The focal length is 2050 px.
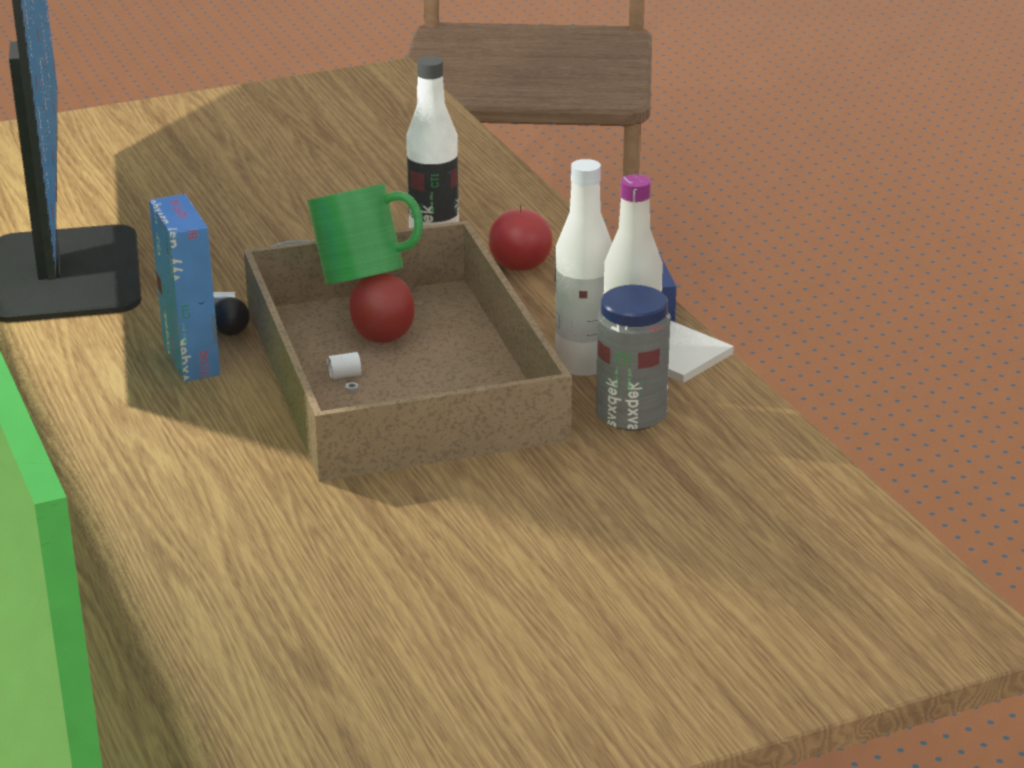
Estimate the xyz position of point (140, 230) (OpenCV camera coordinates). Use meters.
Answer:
(-0.454, -0.188, 2.509)

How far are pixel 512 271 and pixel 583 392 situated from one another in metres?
0.294

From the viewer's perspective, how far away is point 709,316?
149.36 inches

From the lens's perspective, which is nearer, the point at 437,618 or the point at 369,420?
the point at 437,618

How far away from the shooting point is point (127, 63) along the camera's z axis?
16.183 feet

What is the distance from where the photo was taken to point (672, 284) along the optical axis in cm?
227.0

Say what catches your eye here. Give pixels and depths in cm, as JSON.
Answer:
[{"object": "jar", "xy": [632, 357], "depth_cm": 204.4}, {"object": "bottle", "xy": [432, 149], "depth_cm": 238.6}]

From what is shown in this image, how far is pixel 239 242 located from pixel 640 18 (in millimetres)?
1501

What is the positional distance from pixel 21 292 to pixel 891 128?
2667mm

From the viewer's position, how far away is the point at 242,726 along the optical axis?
168.7 centimetres

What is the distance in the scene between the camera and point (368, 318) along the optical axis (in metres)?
2.208

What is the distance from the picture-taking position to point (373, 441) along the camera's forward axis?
200.8cm

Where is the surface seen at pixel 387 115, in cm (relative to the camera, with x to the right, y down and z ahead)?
(-17.1, -36.9, 282.5)

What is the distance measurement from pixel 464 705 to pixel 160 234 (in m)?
0.691

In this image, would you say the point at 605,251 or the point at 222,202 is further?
the point at 222,202

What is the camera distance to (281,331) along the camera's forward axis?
83.61 inches

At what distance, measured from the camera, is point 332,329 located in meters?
2.279

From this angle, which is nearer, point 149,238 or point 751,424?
point 751,424
